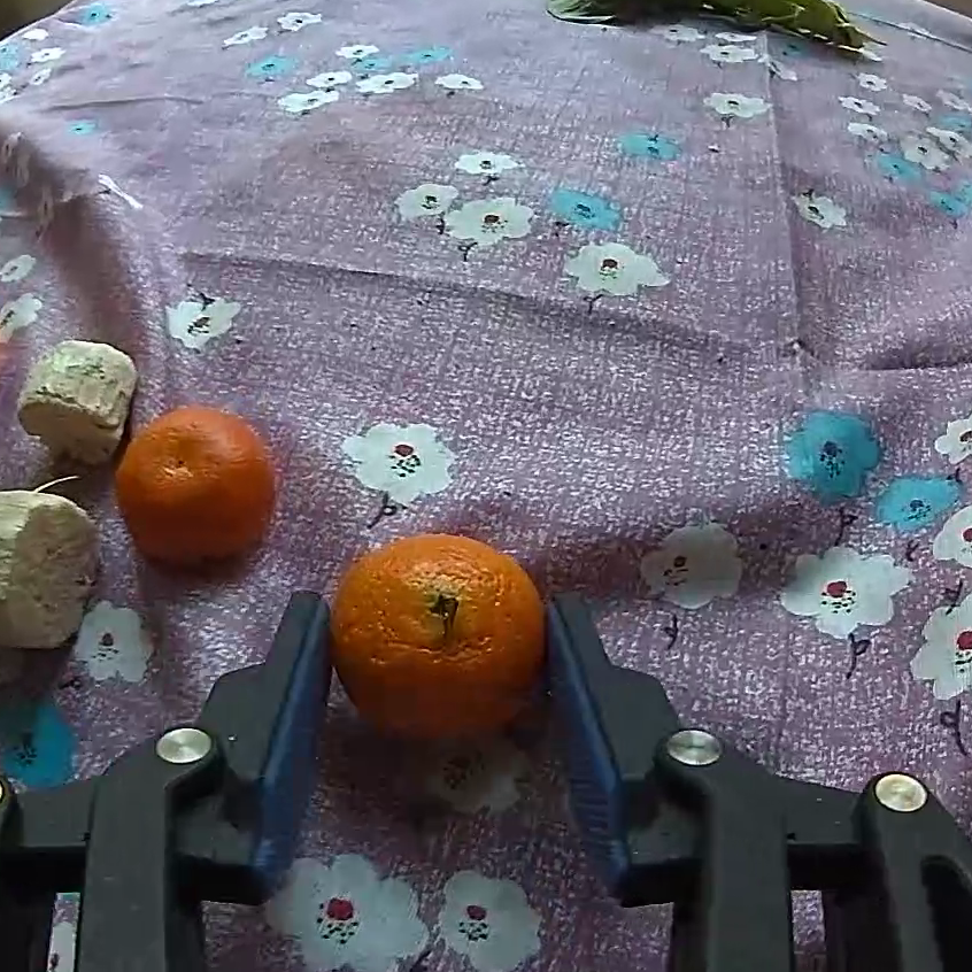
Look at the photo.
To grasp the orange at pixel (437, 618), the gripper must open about 3.4 cm.
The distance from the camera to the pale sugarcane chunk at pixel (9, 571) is 12.0 cm.
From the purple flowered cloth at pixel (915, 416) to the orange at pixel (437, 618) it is 12.9 cm.
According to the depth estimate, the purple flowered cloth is 14.5 cm from the camera.
